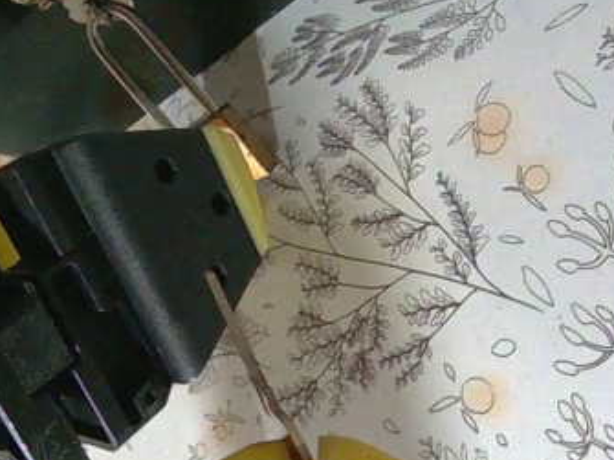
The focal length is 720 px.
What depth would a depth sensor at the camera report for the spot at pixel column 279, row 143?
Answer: 9.3 in
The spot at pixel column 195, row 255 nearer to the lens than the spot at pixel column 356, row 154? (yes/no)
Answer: yes
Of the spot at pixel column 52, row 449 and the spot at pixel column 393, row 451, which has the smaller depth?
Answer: the spot at pixel column 52, row 449
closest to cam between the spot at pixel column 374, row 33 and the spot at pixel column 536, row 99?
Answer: the spot at pixel column 536, row 99
